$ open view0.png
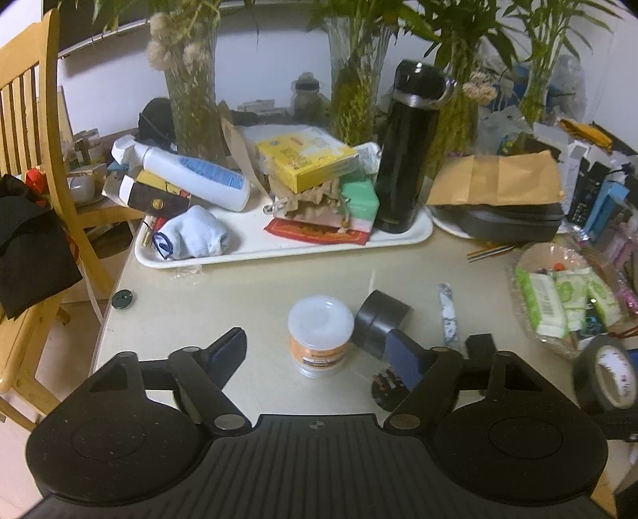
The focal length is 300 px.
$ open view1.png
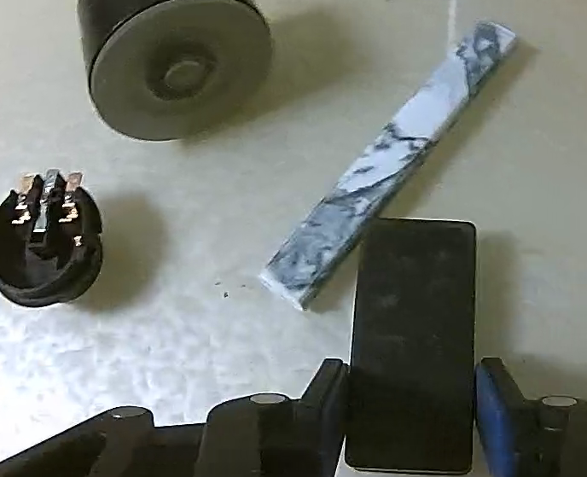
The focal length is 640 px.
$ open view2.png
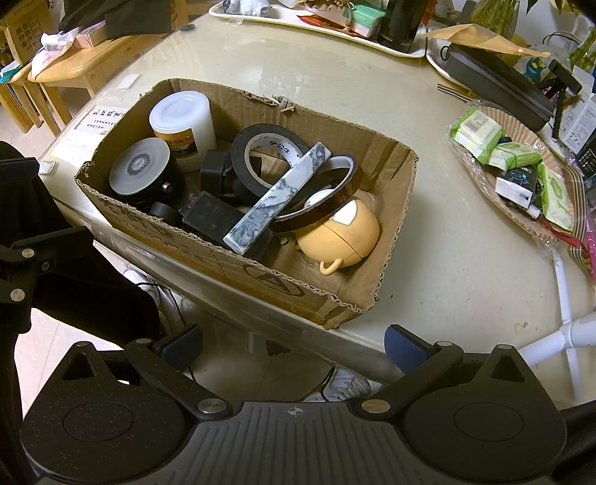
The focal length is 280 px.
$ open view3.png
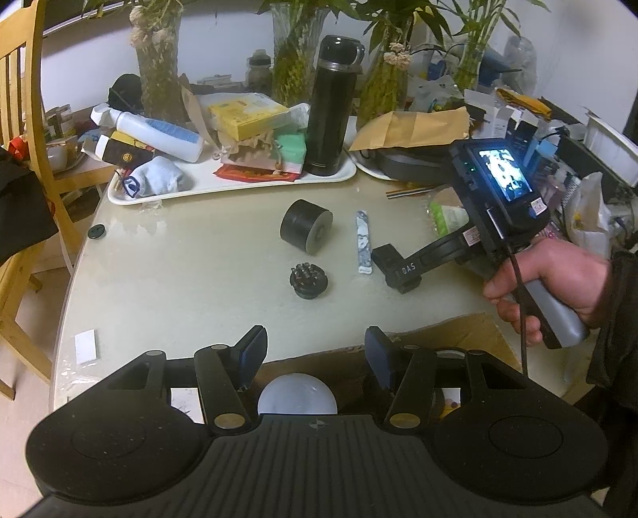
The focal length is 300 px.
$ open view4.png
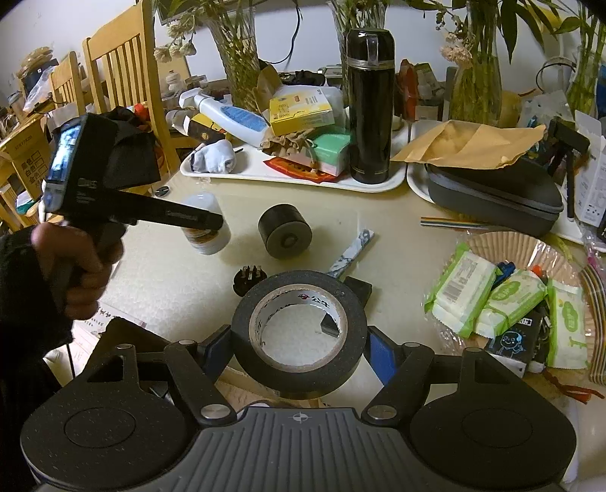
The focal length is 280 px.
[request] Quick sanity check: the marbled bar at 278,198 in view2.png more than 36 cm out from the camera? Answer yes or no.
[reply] no
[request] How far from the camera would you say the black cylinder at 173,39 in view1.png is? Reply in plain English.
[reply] Approximately 17.1 cm.
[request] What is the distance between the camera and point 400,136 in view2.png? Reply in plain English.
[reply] 28.8 cm or so.
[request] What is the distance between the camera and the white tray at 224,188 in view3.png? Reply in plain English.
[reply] The depth is 41.2 cm.
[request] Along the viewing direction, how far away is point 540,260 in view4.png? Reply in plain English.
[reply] Point 540,260 in view4.png sits about 27.2 cm away.
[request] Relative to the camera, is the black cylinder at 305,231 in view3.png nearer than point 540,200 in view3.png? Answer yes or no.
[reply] no
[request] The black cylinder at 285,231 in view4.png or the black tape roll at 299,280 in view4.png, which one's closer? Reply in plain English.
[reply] It looks like the black tape roll is nearer.
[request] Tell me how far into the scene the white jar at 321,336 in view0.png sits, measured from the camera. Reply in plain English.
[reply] Approximately 22.8 cm.
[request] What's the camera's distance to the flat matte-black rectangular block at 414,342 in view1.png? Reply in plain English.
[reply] That's 13.9 cm.
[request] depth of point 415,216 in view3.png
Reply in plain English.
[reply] About 45.0 cm.
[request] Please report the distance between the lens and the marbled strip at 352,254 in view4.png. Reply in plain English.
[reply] It's 33.5 cm away.
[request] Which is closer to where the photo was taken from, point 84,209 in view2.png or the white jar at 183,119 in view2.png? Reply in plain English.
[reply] The white jar at 183,119 in view2.png is closer to the camera.
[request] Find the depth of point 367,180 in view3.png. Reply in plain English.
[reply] 50.4 cm from the camera.
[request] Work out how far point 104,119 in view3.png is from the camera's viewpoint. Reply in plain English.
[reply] 35.0 cm or so.
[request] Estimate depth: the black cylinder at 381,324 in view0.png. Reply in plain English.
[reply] Roughly 25.3 cm from the viewpoint.
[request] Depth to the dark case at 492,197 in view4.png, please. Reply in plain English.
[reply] It's roughly 28.1 cm from the lens.
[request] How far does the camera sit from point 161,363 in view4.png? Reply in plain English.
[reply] It's roughly 8.0 cm from the lens.
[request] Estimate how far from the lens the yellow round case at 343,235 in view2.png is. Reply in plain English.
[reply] That's 16.7 cm.
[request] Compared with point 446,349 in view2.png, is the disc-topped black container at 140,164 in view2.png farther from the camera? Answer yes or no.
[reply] yes
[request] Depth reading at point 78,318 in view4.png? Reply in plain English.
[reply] I'd estimate 18.5 cm.
